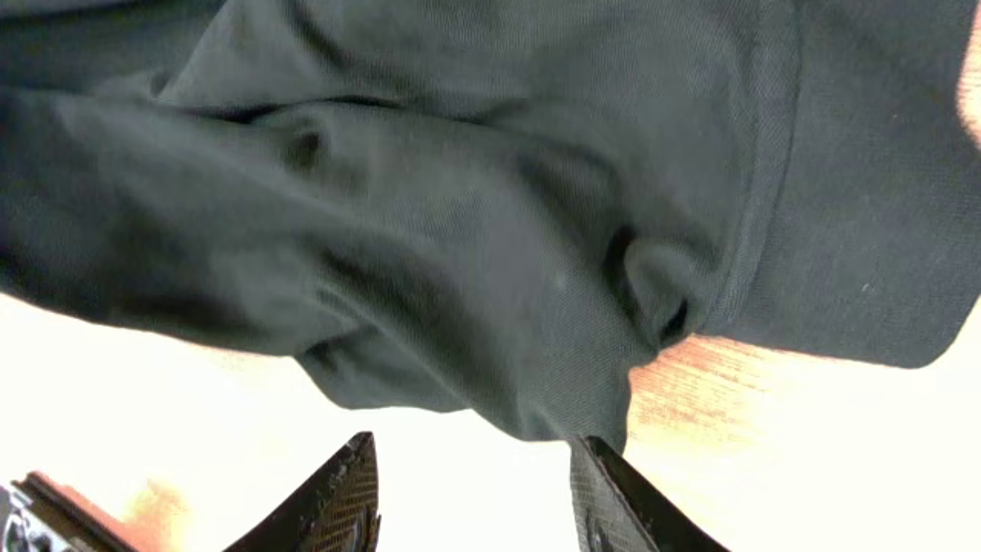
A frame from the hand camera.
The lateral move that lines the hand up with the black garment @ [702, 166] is 75 mm right.
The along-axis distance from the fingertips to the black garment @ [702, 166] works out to 101 mm.
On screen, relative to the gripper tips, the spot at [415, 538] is lower.
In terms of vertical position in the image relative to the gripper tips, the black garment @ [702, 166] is further up.
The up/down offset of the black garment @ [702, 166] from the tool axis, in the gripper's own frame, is 34 mm up.
